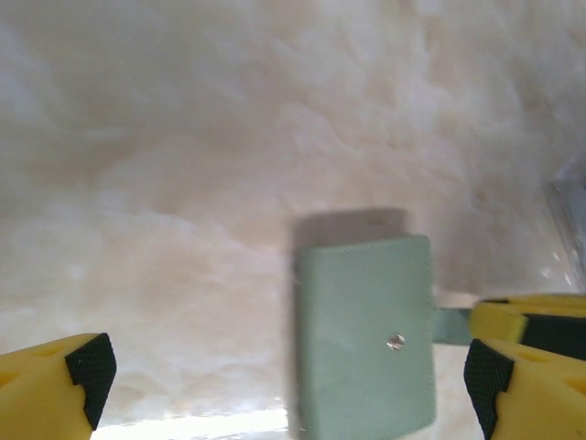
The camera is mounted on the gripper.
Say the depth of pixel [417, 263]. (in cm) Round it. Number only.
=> 20
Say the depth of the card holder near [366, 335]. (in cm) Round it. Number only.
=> 19
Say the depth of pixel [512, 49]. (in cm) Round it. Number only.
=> 24
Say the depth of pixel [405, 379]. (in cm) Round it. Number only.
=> 20
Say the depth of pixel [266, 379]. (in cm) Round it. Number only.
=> 18
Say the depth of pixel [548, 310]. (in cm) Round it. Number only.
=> 17
